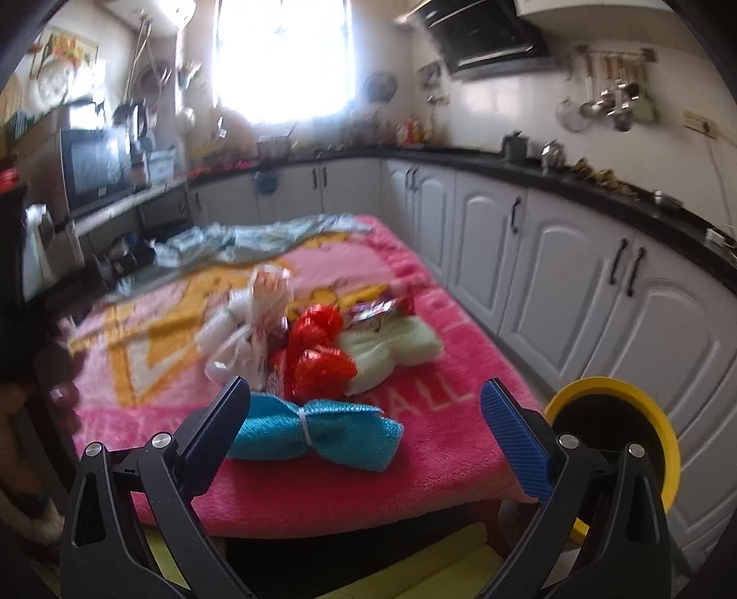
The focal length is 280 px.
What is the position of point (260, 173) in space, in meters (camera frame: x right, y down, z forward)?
(-0.632, -0.772, 1.489)

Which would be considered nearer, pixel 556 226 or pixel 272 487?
pixel 272 487

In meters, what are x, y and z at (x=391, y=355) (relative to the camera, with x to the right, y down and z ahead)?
(0.028, 0.058, 0.303)

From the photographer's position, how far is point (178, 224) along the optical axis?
4.449 feet

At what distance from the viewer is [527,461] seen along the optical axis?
69 mm

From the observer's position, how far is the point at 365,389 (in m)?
0.284

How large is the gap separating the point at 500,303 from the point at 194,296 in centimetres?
99.7

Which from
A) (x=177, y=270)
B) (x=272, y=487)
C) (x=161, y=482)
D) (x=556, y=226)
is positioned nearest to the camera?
(x=161, y=482)

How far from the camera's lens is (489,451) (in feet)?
0.705

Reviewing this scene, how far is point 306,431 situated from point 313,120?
2.298m

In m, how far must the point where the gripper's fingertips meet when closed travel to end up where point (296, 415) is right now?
0.116

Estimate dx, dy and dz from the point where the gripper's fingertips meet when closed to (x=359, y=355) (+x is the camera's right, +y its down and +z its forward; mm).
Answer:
(-8, 20, 168)

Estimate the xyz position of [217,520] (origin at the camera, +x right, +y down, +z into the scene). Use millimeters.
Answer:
(-126, 184, 160)

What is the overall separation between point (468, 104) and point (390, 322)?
187.4 cm

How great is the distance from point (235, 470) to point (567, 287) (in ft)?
2.846

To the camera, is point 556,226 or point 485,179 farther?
point 485,179

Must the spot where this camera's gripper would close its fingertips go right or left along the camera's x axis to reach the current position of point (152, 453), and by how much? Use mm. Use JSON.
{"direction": "left", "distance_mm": 64}

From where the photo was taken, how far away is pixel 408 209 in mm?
1559

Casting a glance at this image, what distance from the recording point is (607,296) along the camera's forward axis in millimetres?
534

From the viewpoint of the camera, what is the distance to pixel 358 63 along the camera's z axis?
171.7 centimetres

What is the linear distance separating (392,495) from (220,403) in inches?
6.90

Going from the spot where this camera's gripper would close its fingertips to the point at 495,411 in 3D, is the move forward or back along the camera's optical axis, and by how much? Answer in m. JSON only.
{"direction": "back", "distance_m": 0.032}

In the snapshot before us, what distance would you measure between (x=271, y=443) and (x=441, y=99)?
231.8 centimetres

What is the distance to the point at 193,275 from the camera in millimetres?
567

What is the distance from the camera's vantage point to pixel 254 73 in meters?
1.506

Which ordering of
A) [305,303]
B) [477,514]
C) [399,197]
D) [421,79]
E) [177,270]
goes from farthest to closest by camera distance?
[421,79] > [399,197] > [177,270] > [305,303] > [477,514]

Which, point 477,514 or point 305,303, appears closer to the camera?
point 477,514
